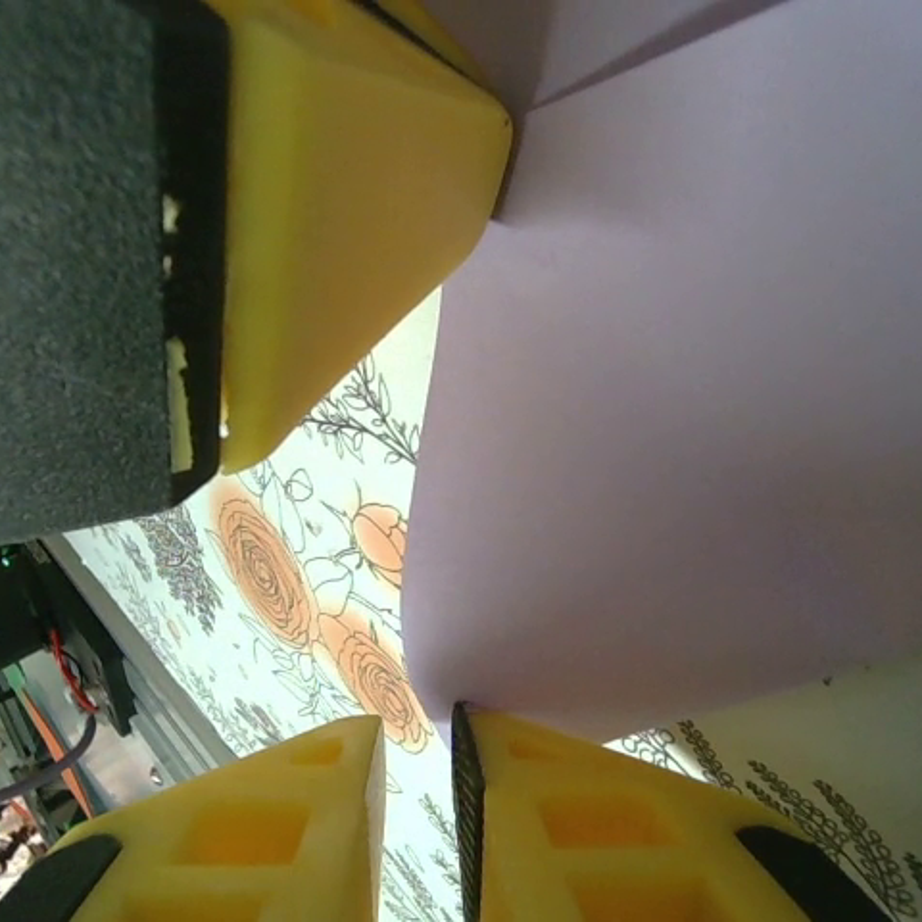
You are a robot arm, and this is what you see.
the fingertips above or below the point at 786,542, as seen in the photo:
Below.
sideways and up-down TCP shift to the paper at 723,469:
Right: 2.8 cm / up: 4.1 cm.
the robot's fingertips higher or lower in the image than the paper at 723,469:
Lower.
